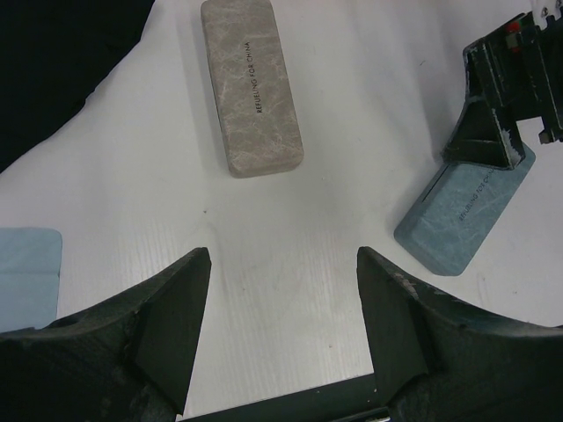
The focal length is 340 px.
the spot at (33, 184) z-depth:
11.4 in
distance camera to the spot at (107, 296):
11.4 in
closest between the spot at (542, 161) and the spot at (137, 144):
the spot at (137, 144)
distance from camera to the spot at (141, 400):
3.1 in
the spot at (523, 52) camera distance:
9.4 in
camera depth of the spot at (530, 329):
2.5 in
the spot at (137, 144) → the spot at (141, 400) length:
10.7 in
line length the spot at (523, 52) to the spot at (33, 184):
15.6 in
